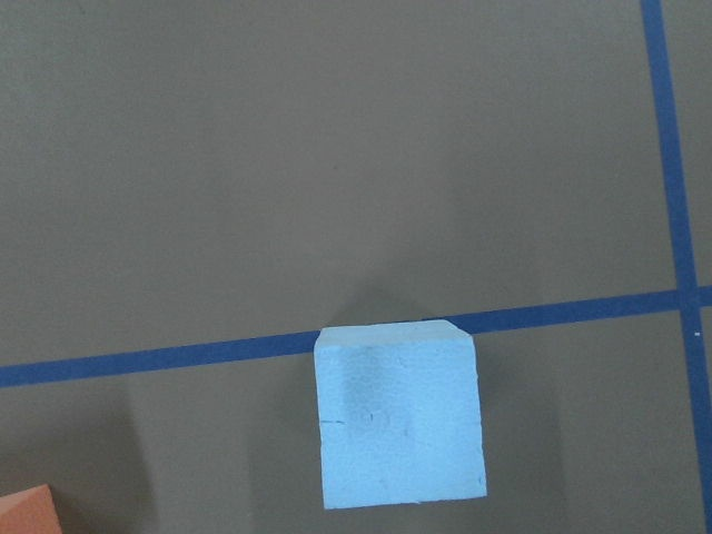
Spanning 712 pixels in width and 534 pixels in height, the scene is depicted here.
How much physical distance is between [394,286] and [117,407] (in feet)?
0.471

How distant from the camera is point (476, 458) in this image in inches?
7.28

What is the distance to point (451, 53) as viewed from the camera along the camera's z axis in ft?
0.817

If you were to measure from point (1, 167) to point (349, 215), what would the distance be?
168 millimetres

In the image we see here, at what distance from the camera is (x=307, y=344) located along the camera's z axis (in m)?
0.247

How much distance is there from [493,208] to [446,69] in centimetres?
7.1

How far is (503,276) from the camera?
0.814 ft

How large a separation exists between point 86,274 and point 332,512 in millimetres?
163

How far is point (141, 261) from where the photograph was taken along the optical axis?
0.246 metres

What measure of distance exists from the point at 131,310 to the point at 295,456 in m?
0.104

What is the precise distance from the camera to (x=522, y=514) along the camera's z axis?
0.808ft

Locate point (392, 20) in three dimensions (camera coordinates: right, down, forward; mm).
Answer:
(17, -120, 249)

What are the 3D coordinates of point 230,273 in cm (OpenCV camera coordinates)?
(-6.0, 0.2, 24.7)

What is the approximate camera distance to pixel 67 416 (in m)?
0.244

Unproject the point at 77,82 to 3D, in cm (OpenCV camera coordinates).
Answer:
(-13.3, -8.9, 24.7)

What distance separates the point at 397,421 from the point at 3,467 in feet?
0.640

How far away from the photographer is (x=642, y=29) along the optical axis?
25.0 cm

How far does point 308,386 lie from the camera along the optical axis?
24.6 centimetres
